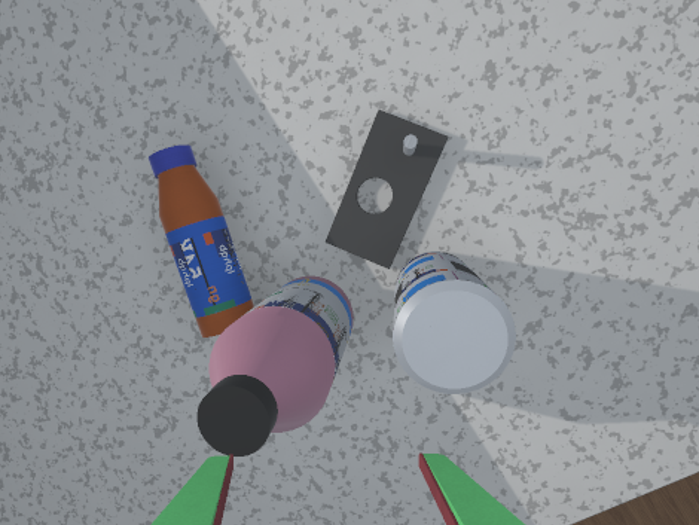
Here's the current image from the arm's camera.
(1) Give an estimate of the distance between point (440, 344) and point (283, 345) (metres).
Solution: 0.070 meters
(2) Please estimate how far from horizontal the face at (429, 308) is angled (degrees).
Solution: 1°
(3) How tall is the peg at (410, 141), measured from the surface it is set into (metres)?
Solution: 0.045 meters
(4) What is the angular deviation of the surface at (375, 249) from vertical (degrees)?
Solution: 90°
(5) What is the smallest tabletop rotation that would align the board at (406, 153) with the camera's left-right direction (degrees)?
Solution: 67°
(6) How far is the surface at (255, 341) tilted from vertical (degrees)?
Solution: 27°
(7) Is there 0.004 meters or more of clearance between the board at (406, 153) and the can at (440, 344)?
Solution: Yes
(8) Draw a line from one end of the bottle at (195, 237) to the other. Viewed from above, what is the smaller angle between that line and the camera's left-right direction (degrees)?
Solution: 73°
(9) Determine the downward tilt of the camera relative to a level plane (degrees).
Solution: 81°
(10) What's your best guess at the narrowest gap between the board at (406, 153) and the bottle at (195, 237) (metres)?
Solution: 0.062 meters
